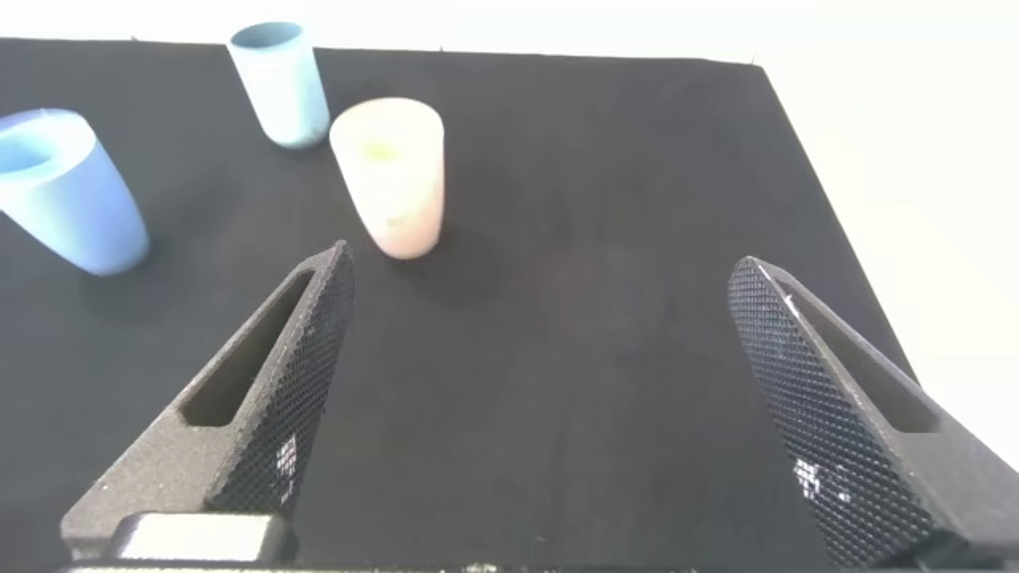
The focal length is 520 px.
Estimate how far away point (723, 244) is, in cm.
43.8
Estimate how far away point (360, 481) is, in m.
0.312
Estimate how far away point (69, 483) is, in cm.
31.1
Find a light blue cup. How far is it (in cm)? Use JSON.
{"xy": [66, 196], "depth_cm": 35.1}
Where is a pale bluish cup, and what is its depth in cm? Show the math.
Pixel: (263, 72)
Opposite edges: (251, 98), (318, 70)
Size in pixels = sqrt((318 - 251)**2 + (98 - 70)**2) = 73 px
True size ~ 6.8 cm
Depth = focal length * true size / size in pixels = 520 * 6.8 / 73 = 48.4 cm
